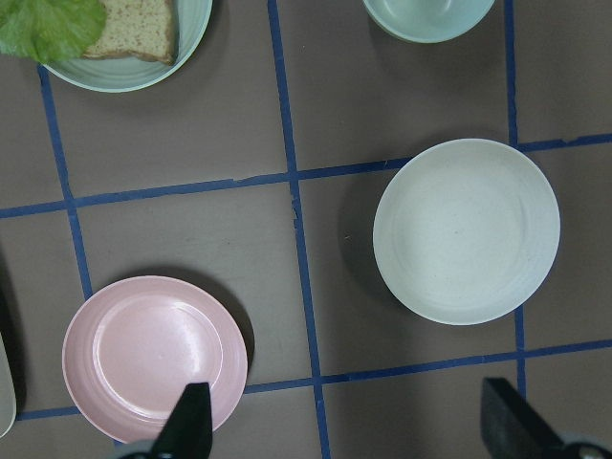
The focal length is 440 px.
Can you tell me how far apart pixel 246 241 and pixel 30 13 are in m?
0.30

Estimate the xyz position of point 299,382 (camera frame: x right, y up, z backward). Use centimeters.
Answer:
(-1.0, -17.8, -52.3)

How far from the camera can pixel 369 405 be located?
0.53 m

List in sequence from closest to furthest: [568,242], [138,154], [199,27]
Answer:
[199,27] < [138,154] < [568,242]

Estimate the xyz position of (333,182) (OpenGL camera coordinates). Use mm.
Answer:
(27, 54, -486)

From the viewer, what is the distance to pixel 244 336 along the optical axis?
0.51m

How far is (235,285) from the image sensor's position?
50.2cm

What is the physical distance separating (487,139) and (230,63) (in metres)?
0.29

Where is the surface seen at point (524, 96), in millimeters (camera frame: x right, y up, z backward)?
(233, 146, -477)

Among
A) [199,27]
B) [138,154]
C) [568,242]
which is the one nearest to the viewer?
[199,27]

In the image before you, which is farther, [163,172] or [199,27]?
[163,172]

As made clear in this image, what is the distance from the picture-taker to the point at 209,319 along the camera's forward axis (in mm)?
500

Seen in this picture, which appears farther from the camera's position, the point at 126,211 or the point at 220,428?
the point at 220,428

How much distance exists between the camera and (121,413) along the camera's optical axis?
50.9cm

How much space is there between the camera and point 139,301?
1.620ft

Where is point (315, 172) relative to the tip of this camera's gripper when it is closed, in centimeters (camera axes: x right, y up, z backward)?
(-0.5, 12.2, -32.4)

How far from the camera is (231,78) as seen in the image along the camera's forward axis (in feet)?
1.53

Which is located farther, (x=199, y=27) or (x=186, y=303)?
(x=186, y=303)

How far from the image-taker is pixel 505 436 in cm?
12.9

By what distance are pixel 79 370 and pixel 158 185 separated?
224 mm

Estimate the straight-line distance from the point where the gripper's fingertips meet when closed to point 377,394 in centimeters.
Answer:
39.9

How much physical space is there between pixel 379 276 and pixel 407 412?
0.17m

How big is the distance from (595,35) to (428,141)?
0.677 ft

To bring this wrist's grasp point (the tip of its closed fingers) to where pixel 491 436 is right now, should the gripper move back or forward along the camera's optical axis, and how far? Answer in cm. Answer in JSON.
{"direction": "back", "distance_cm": 2.1}

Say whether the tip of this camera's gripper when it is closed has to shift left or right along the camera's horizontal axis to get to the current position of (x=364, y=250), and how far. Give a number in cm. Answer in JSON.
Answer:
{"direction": "right", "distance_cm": 5.1}

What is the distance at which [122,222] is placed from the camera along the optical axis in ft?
1.59

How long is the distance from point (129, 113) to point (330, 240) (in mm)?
254
